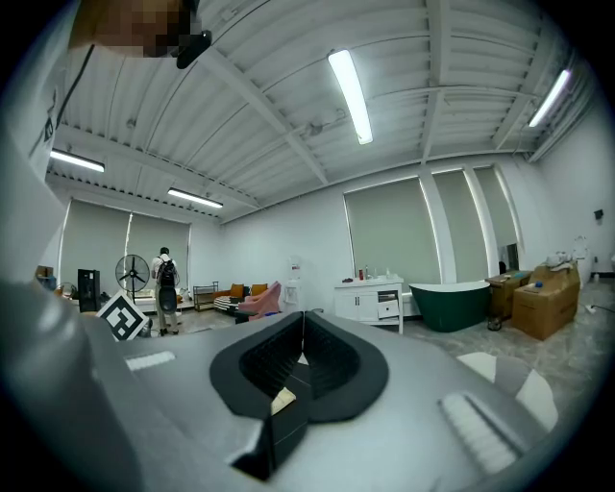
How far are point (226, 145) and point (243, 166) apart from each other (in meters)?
0.53

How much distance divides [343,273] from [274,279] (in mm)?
1561

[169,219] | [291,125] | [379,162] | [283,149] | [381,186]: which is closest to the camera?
[291,125]

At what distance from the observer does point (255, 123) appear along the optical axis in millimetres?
1465

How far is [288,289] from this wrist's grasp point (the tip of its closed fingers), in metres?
2.65

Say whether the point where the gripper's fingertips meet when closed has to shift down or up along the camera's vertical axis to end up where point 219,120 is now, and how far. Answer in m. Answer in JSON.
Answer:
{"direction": "up", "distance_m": 1.536}

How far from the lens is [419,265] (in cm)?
205.4

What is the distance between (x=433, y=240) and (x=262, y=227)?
365.9cm

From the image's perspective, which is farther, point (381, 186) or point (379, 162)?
point (381, 186)

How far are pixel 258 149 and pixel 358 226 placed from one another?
2142 millimetres

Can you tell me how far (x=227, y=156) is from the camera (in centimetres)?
193.0

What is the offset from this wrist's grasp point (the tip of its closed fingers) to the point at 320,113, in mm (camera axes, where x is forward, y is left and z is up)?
(1099, -172, 1378)

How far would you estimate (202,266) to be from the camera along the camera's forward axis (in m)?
3.73

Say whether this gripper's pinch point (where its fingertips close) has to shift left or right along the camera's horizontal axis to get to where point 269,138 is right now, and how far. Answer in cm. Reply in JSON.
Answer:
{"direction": "left", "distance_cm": 48.1}

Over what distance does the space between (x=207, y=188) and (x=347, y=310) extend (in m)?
3.28

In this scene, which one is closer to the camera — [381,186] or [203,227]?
[381,186]

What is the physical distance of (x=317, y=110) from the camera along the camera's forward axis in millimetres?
1372

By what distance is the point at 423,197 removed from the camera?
2145 mm

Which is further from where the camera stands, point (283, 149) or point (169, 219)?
point (169, 219)

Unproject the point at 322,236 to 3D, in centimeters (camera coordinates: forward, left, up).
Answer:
(286.5, -35.6, 11.0)

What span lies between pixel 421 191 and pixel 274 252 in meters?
3.28

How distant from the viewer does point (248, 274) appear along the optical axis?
3613mm

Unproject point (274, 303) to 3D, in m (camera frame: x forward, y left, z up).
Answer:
(2.184, 0.478, -0.967)

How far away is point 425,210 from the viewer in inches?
83.06

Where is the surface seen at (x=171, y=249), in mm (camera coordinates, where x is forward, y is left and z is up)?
(3154, 3629, -192)

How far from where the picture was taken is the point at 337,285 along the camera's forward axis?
2068mm

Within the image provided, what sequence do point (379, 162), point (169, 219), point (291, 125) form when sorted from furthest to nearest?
point (169, 219), point (379, 162), point (291, 125)
